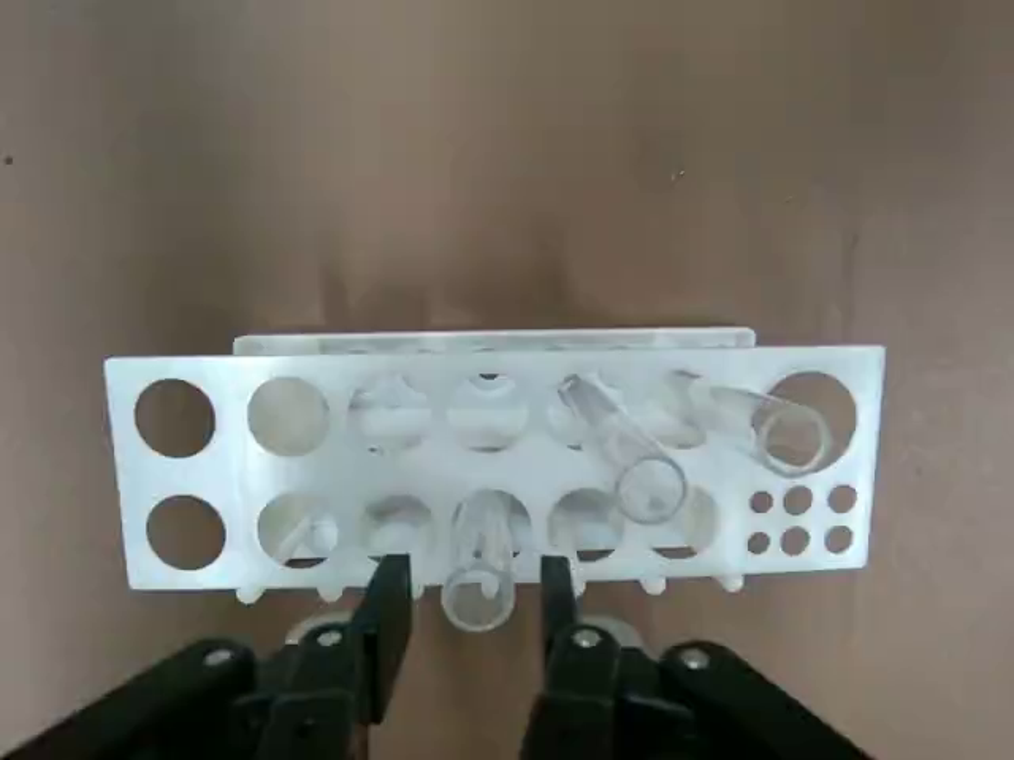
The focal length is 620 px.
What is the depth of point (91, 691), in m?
0.285
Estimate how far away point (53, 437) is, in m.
0.266
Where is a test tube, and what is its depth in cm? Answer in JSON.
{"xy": [477, 594], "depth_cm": 14.1}
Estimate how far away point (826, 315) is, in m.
0.266
